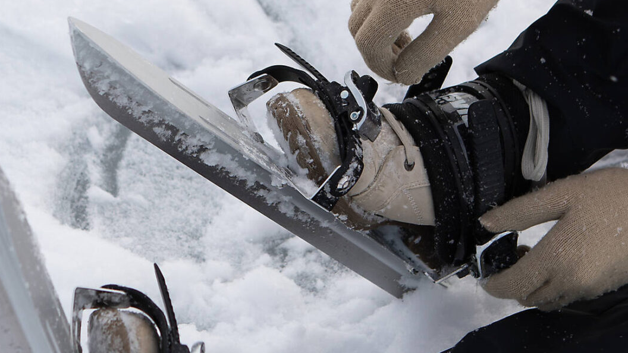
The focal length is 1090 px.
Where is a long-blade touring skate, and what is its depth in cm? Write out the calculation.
Location: (333, 156)
Edges: (82, 74), (515, 238)
Apparent size = sqrt((515 - 82)**2 + (238 - 74)**2) = 463 px
Real size ~ 45.5 cm
Distance = focal length * real size / apparent size = 1090 * 45.5 / 463 = 107.1 cm
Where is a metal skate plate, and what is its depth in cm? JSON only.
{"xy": [36, 352], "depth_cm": 84.3}
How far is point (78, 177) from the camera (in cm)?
128.0
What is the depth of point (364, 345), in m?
1.14
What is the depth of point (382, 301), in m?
1.18
